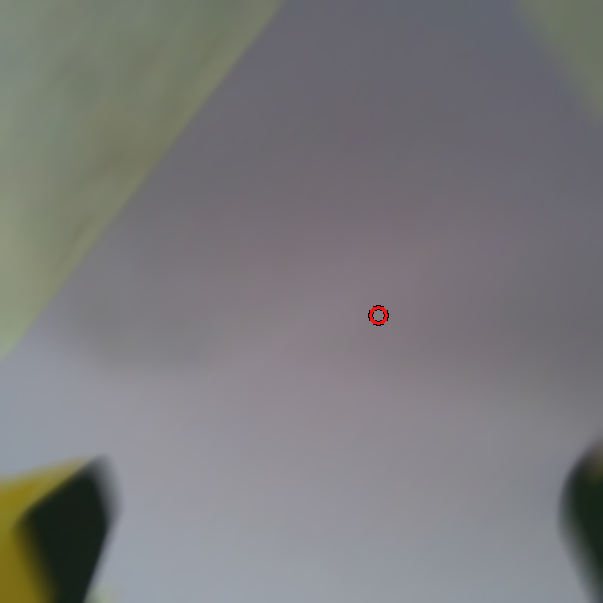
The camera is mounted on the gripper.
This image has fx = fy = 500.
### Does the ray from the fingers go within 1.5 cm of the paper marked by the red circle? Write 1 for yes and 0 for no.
0

